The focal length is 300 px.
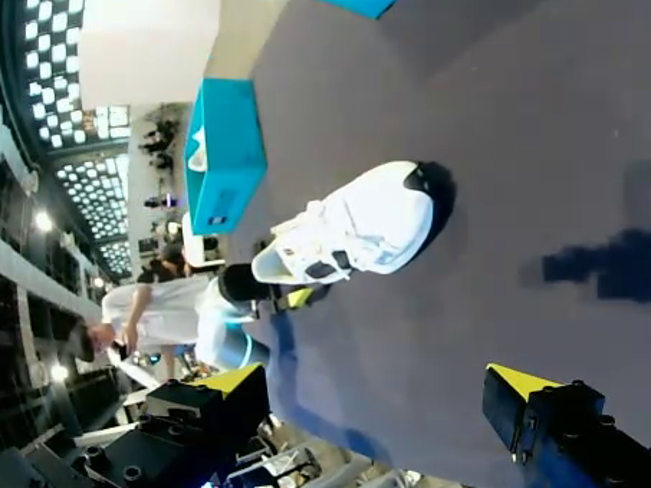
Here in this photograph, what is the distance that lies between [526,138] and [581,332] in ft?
0.575

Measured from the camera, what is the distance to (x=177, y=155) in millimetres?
6952

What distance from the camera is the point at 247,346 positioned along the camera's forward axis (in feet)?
2.053

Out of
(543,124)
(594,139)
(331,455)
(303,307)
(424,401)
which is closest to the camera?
(594,139)

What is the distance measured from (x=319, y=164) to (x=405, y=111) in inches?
7.55

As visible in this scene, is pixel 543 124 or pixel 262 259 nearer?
pixel 543 124

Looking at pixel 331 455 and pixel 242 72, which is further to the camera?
pixel 242 72

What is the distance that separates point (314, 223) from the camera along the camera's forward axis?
13.61 inches

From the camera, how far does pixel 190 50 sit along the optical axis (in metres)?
4.675

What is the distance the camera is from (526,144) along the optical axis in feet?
0.676

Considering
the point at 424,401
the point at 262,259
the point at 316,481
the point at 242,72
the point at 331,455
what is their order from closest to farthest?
the point at 424,401
the point at 262,259
the point at 316,481
the point at 331,455
the point at 242,72

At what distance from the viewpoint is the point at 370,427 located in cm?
46.2

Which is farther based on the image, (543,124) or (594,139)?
(543,124)

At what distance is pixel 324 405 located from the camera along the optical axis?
0.603m

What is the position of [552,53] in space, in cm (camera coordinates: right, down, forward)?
(18.2, -16.9, 16.4)

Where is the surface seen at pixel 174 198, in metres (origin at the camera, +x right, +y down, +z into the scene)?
(-3.891, -1.168, 7.000)

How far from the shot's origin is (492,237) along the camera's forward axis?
0.816ft

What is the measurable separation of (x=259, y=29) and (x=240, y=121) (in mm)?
2968

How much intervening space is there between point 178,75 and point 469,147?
6.739 metres

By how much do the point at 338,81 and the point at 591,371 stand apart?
485 mm

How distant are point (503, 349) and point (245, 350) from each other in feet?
1.728

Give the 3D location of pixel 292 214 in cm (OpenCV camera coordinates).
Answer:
(-6.4, -5.6, 57.7)

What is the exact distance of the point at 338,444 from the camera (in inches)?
23.07
